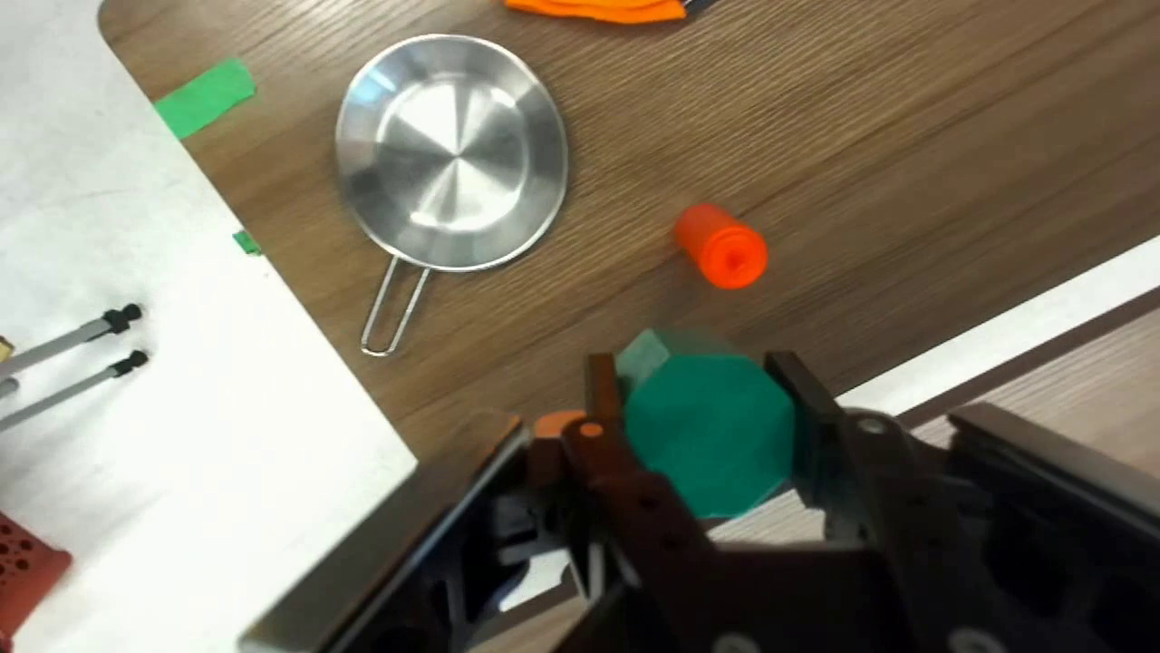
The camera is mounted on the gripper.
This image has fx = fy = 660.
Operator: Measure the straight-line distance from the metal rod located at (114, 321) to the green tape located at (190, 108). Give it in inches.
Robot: 33.2 inches
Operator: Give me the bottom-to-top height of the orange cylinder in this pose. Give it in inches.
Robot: 3.9 inches
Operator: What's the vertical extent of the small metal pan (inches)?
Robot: 0.8 inches
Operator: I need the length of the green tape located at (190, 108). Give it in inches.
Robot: 2.3 inches
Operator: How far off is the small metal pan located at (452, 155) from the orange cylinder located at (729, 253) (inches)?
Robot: 7.2 inches
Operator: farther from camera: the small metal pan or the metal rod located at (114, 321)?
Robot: the metal rod
